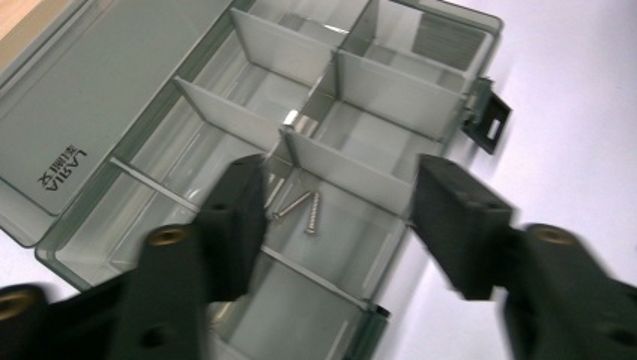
Could you check which is nearer to the camera, the point at column 175, row 53 or the point at column 117, row 212? the point at column 117, row 212
Would you say the point at column 178, row 92 lies more than 10 inches from where the camera is? Yes or no? no
how far away is the point at column 152, row 21 from the camera in this shot
(in inches) about 9 inches
Is the point at column 322, row 173 at a shallower depth than the point at column 329, row 153? Yes or no? no
Where along the depth axis is the point at column 196, row 326, counting from the camera? (in inches) about 2 inches
How far from the point at column 152, row 21 is the point at column 178, row 92? (in inches) about 4 inches
The point at column 322, row 173 is how far from the point at column 175, row 53? (in inches) about 5 inches
